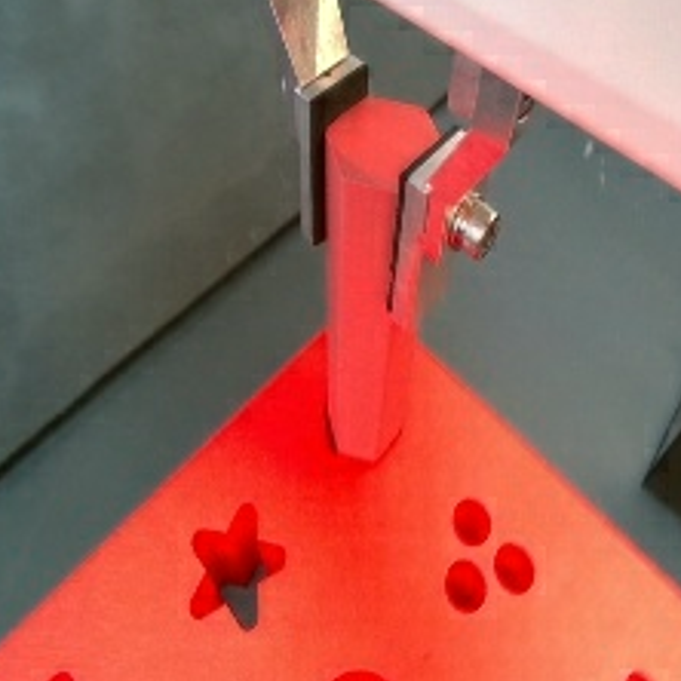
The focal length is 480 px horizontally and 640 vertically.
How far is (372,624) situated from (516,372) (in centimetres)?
16.2

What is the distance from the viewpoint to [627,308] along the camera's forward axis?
1.022 ft

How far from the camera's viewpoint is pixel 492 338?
0.986 ft

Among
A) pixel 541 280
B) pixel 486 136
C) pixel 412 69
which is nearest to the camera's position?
pixel 486 136

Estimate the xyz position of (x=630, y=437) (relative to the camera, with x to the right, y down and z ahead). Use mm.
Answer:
(161, 40, 264)

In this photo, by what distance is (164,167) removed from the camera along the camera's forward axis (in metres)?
0.299

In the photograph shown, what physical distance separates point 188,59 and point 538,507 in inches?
11.04

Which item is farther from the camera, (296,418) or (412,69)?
(412,69)

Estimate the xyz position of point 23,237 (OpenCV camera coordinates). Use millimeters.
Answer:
(-173, -42, 260)

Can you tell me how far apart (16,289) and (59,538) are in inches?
4.06

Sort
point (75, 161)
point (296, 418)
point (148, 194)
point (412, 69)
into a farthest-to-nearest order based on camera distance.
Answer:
point (412, 69) → point (148, 194) → point (75, 161) → point (296, 418)

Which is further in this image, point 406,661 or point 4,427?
point 4,427

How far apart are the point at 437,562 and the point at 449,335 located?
14.0 centimetres

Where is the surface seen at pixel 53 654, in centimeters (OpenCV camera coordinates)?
(-10.2, 8.4, 16.8)

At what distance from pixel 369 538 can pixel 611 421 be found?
0.546 ft

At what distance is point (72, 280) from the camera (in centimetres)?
27.3

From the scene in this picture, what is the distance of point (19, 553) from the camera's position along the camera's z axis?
0.778 feet

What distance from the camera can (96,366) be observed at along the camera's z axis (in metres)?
0.279

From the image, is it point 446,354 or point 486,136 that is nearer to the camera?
point 486,136

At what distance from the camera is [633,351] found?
11.60 inches

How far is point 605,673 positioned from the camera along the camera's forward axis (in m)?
0.162

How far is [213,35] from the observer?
31.5 cm

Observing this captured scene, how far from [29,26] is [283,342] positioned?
0.191 meters
